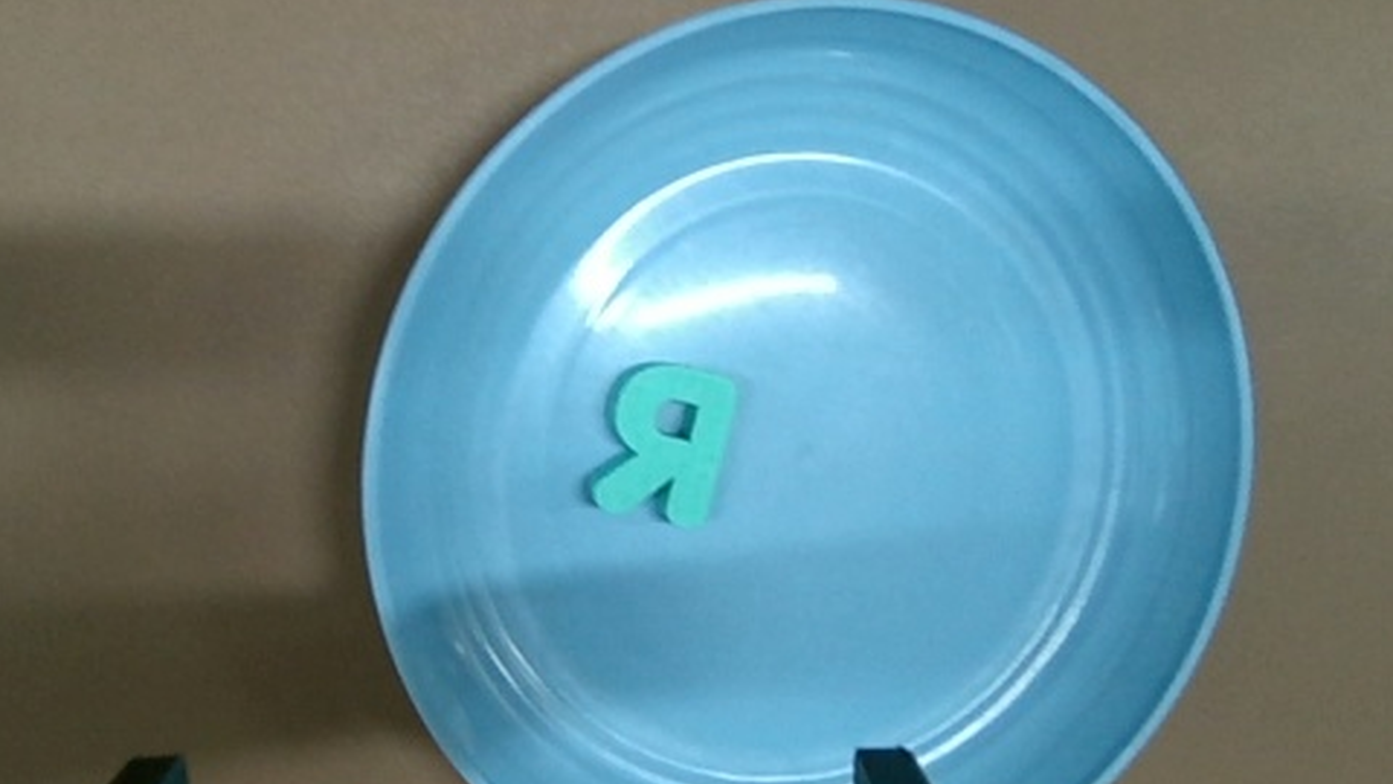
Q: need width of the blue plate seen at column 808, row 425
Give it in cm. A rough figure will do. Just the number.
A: 19
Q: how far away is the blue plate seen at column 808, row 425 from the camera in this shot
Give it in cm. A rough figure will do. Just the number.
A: 25
